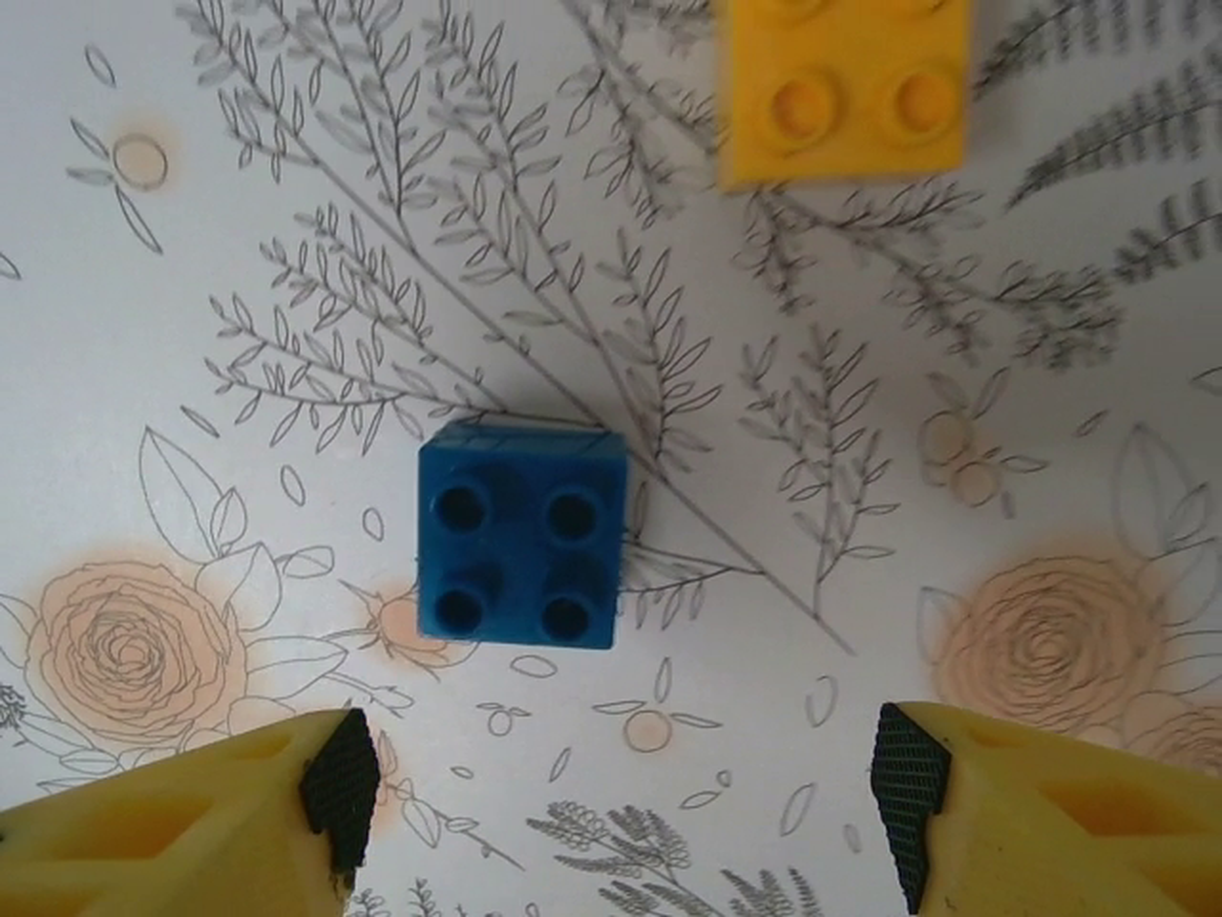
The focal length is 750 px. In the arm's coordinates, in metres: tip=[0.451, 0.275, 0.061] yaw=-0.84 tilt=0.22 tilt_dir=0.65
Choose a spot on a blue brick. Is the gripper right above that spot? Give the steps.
Blue brick: at (522, 533)
Where the gripper would land: (620, 648)
Gap right in the image ≈ -0.015 m
Gap up in the image ≈ 0.020 m
Image right, in the arm's axes = (cos(yaw), sin(yaw)) = (cos(-0.84), sin(-0.84)) = (0.667, -0.745)
Image up, in the arm's axes = (-sin(yaw), cos(yaw)) = (0.745, 0.667)
Move = gap right · image right + gap up · image up = -0.015 · (0.667, -0.745) + 0.020 · (0.745, 0.667) = (0.005, 0.025) m
Target = tip + move = (0.451, 0.275) + (0.005, 0.025) = (0.456, 0.300) m
Distance to move = √(0.005² + 0.025²) = 0.025 m
Lined up (within 0.02 m)? 0.025 ≥ 0.02, so no
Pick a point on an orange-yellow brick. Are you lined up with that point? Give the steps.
Orange-yellow brick: at (841, 85)
Where the gripper would land: (620, 648)
Gap right in the image ≈ 0.031 m
Gap up in the image ≈ 0.082 m
Image right, in the arm's axes = (cos(yaw), sin(yaw)) = (cos(-0.84), sin(-0.84)) = (0.667, -0.745)
Image up, in the arm's axes = (-sin(yaw), cos(yaw)) = (0.745, 0.667)
Move = gap right · image right + gap up · image up = 0.031 · (0.667, -0.745) + 0.082 · (0.745, 0.667) = (0.082, 0.032) m
Target = tip + move = (0.451, 0.275) + (0.082, 0.032) = (0.533, 0.307) m
Distance to move = √(0.082² + 0.032²) = 0.088 m
Lined up (within 0.02 m)? 0.088 ≥ 0.02, so no
